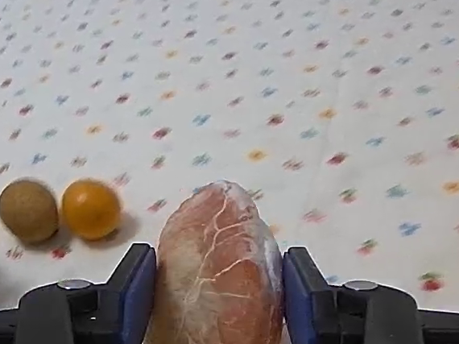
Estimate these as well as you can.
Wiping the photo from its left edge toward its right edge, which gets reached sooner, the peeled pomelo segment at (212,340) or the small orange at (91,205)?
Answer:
The small orange.
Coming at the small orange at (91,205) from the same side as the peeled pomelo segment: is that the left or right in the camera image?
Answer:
Right.
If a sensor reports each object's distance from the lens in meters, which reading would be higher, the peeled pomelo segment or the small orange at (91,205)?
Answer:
The small orange.
